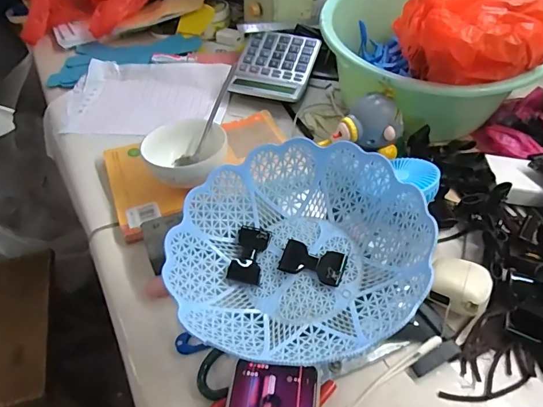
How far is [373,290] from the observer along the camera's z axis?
396 mm

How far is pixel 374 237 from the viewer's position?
16.95 inches

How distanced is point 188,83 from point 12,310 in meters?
0.51

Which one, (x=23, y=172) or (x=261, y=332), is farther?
(x=23, y=172)

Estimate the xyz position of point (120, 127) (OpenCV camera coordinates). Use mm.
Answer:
(-244, -123, 667)

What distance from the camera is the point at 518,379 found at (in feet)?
1.22

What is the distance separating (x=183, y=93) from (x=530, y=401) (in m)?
0.64

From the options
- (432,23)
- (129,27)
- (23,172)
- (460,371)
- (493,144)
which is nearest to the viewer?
(460,371)

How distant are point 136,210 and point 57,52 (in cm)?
55.4

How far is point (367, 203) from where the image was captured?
17.42 inches

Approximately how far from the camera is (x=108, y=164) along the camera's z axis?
0.58 m

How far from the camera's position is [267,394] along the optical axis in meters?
0.35

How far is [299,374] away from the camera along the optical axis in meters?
0.36

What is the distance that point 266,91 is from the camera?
69.5 centimetres

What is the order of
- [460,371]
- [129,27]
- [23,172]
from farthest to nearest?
[23,172]
[129,27]
[460,371]

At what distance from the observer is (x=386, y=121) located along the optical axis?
1.682 ft

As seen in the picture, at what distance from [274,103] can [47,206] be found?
64.6 centimetres

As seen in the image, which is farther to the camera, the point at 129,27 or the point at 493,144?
the point at 129,27

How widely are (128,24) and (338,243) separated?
689 millimetres

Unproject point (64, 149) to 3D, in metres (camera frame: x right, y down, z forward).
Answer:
(-0.323, -0.084, 0.643)

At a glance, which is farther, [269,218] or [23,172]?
[23,172]

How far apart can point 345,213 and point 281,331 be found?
5.83 inches

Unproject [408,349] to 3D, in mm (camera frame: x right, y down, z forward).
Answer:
(130, 138, 391)
